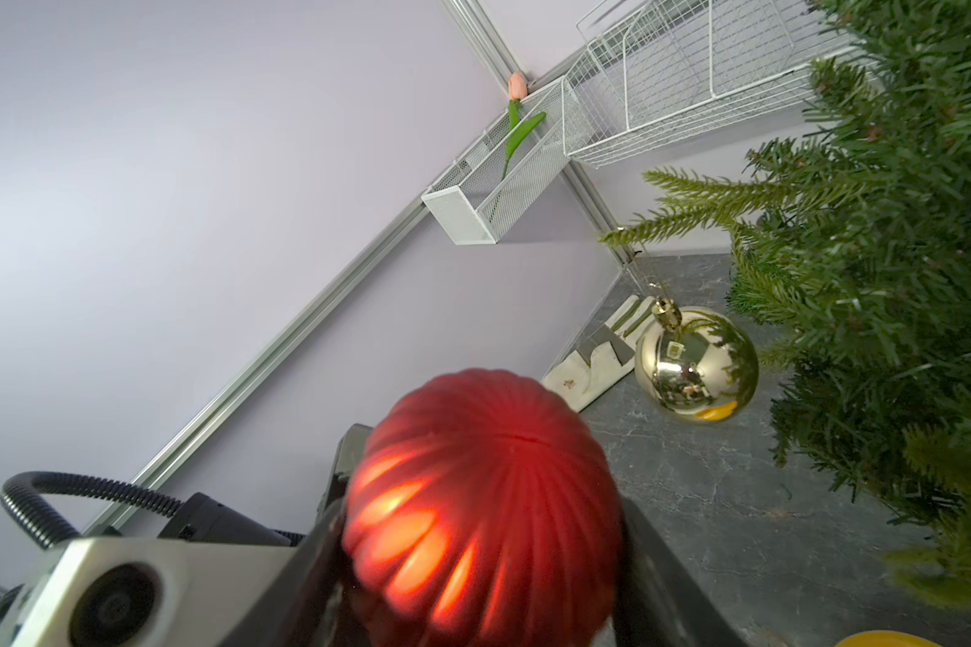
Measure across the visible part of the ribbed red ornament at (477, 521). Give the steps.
Actual span ≈ 4.8 cm
Edge pixels: (346, 521), (621, 521)
Span in the image = 621 - 346 = 275 px
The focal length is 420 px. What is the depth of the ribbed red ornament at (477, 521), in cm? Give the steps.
Depth = focal length · actual span / span in the image = 420 · 4.8 / 275 = 7.3 cm
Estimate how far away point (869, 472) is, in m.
0.206
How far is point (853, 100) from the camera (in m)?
0.195
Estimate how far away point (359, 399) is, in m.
0.676
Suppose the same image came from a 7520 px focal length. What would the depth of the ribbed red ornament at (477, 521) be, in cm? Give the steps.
Depth = focal length · actual span / span in the image = 7520 · 4.8 / 275 = 131.3 cm
